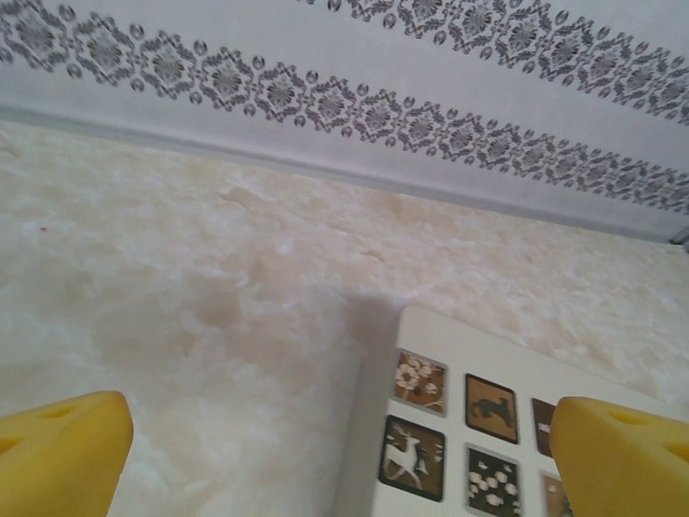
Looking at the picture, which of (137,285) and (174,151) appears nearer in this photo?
(137,285)

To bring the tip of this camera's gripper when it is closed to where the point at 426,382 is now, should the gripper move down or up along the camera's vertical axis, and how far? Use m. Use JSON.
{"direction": "down", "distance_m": 0.044}

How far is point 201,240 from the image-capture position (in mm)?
399

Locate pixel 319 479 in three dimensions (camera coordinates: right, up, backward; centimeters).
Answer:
(-1.3, -15.3, -29.6)

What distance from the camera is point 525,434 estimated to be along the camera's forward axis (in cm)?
27.2

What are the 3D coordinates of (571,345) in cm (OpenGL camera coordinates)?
(26.0, -9.2, -46.7)

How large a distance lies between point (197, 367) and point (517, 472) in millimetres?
230

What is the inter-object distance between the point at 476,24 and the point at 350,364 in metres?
0.375

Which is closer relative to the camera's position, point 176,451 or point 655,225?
point 176,451

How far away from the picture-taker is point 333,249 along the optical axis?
44.5 centimetres

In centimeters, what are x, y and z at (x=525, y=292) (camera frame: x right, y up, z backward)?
(22.4, -3.6, -50.2)

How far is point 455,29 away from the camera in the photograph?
44.8 centimetres

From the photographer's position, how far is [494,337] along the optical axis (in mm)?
319

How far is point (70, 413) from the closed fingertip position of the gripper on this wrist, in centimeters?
5.4

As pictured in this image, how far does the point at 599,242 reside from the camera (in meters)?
0.635

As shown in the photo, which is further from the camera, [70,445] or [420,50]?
[420,50]

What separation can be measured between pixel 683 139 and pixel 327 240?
21.45 inches

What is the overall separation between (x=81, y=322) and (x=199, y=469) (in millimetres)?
141

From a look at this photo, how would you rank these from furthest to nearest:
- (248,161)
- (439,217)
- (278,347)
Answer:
(439,217) > (248,161) > (278,347)

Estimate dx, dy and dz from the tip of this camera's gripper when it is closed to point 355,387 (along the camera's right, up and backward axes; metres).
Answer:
(0.014, -0.070, -0.258)

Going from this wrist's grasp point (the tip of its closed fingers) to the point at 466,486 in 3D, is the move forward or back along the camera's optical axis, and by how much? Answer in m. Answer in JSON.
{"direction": "forward", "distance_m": 0.144}

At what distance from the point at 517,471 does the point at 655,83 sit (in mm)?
527

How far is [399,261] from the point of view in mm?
467

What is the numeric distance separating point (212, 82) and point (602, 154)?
0.536 metres

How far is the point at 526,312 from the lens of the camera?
0.479m

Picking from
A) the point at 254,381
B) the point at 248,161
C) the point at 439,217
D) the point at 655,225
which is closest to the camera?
the point at 254,381

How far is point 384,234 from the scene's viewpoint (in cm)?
48.8
